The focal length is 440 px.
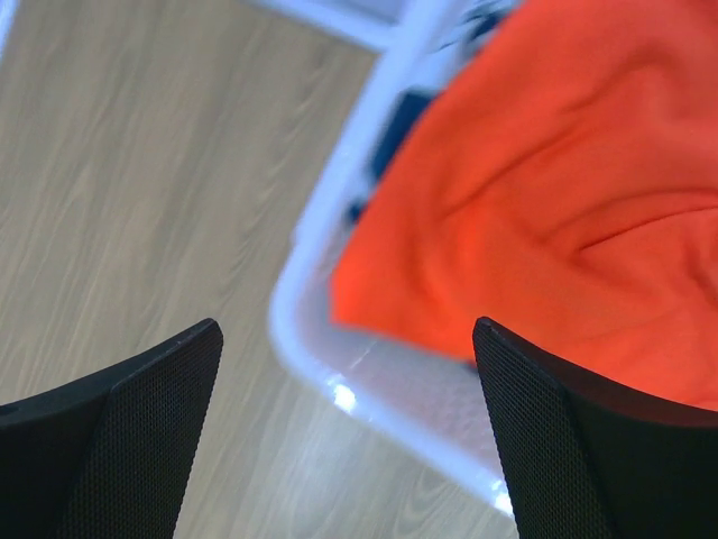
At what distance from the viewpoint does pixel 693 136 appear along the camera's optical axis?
0.20 metres

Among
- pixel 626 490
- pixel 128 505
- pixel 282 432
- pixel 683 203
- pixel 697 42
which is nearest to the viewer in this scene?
pixel 626 490

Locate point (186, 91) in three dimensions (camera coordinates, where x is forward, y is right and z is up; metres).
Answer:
(0.360, -0.144, 0.148)

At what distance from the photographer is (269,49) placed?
0.34 metres

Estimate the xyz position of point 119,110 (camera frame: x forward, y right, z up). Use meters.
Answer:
(0.374, -0.208, 0.138)

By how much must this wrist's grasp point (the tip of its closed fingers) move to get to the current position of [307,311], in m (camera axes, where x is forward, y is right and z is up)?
(0.087, -0.023, -0.002)

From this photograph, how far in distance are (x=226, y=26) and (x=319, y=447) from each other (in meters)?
0.34

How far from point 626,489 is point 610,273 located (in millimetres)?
179

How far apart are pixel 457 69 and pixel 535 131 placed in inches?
1.89

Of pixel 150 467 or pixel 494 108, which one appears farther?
pixel 494 108

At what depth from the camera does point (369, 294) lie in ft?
0.78

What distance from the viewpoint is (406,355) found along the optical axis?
28.5 centimetres

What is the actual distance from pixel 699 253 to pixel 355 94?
0.785 ft

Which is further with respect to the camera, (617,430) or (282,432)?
(282,432)

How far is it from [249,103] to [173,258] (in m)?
0.14

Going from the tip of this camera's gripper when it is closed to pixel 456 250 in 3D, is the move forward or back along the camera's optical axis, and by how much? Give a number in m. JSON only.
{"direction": "forward", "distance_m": 0.080}

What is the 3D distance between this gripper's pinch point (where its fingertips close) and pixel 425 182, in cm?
10.3

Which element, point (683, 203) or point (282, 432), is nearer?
point (683, 203)

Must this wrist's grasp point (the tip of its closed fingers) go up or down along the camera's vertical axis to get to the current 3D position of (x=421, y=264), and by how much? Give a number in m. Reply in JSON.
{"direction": "up", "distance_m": 0.024}

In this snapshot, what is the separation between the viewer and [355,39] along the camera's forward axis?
32.7cm

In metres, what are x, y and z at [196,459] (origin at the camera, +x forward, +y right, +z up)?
(0.367, -0.139, -0.158)

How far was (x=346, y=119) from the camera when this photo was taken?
0.33 m

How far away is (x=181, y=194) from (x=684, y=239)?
1.134ft

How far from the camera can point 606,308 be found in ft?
0.73

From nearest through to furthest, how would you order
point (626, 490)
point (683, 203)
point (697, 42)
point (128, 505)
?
point (626, 490)
point (128, 505)
point (697, 42)
point (683, 203)

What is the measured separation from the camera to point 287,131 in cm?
34.1

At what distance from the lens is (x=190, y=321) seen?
36.4 cm
